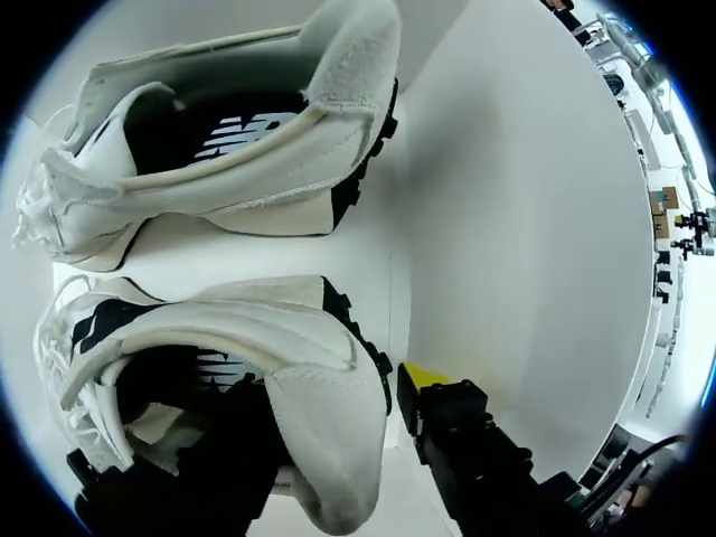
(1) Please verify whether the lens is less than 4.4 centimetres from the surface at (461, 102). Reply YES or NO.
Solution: NO
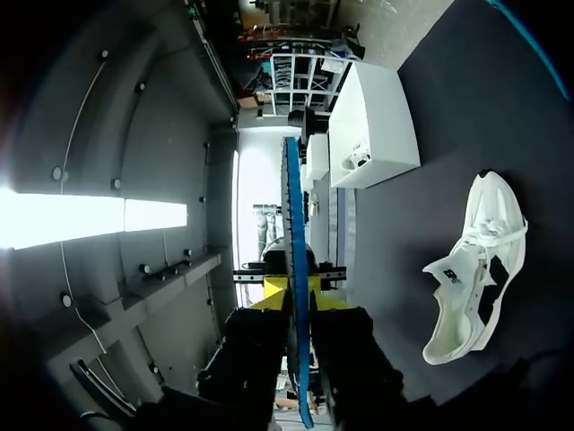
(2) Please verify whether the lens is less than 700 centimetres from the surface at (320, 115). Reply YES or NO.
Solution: YES
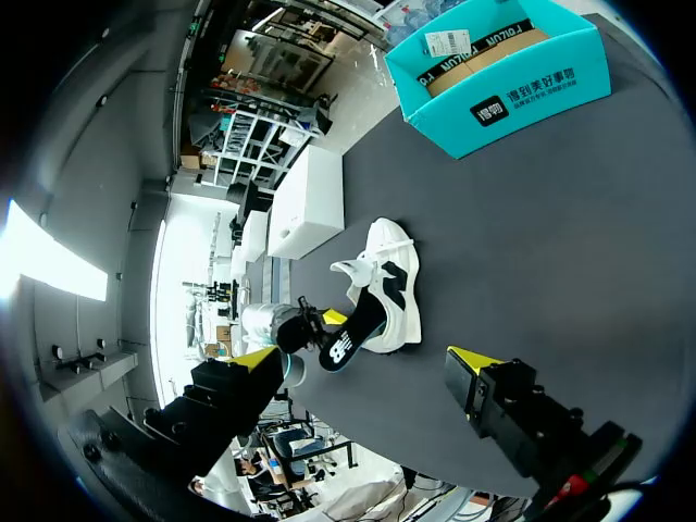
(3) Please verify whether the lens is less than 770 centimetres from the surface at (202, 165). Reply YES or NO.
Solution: YES
